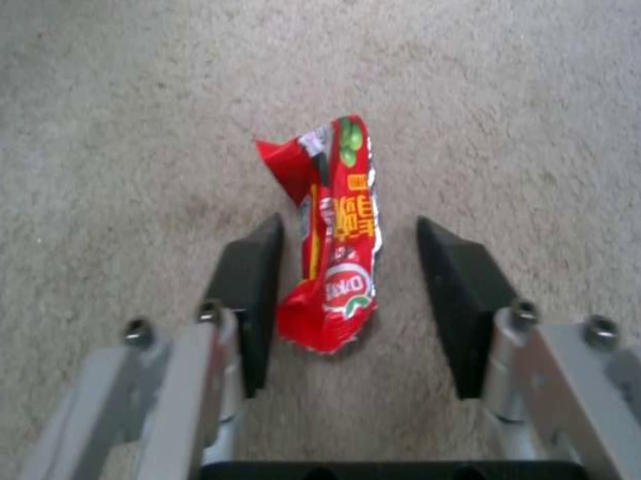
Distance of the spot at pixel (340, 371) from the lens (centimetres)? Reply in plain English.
The z-distance from the camera to the spot at pixel (340, 371) is 13 centimetres.
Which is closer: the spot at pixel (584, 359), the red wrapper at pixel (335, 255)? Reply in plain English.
Between the spot at pixel (584, 359) and the red wrapper at pixel (335, 255), the one closer to the camera is the spot at pixel (584, 359).
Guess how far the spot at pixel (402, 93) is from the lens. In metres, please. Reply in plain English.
Measured from the camera, the spot at pixel (402, 93) is 0.16 metres away.
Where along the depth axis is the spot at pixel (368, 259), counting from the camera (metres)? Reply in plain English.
The depth of the spot at pixel (368, 259) is 0.12 metres.
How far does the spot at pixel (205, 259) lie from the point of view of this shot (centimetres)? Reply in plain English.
The depth of the spot at pixel (205, 259) is 13 centimetres.
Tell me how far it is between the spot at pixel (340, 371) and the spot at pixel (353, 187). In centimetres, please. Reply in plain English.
The spot at pixel (353, 187) lies at a distance from the spot at pixel (340, 371) of about 5 centimetres.
